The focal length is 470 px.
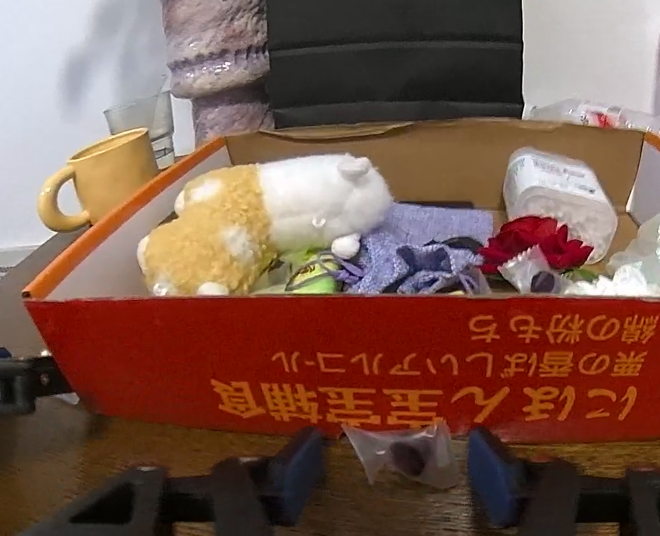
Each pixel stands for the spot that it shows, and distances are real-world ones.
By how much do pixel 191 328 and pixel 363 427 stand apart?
71 mm

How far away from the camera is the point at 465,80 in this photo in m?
0.411

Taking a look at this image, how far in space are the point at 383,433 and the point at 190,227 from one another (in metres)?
0.133

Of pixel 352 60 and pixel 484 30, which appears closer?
pixel 484 30

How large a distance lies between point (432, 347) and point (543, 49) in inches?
19.11

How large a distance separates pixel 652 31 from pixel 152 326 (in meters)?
0.583

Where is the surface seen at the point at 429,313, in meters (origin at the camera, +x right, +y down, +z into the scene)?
(0.028, 0.013, 0.129)

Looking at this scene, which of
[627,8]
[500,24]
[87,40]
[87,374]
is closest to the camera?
[87,374]

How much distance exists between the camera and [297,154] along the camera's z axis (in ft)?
1.154

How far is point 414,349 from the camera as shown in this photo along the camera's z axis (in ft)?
0.451

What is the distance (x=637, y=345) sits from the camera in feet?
0.390

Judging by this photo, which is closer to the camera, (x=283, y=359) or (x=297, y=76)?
(x=283, y=359)

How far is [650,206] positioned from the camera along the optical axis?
27.1cm

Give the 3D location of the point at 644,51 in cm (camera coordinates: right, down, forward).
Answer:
(35.4, -27.4, 41.9)

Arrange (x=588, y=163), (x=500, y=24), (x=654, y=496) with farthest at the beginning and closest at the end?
1. (x=500, y=24)
2. (x=588, y=163)
3. (x=654, y=496)

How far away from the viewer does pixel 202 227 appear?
22.0 cm

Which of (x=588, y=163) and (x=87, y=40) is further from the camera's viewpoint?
(x=87, y=40)

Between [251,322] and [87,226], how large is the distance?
420 millimetres

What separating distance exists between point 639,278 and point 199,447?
20.1cm

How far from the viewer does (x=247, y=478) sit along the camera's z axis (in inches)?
3.31

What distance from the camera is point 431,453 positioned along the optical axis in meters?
0.147

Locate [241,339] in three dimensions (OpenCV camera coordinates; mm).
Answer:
(-29, 23, 150)

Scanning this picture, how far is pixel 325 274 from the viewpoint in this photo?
0.239 metres
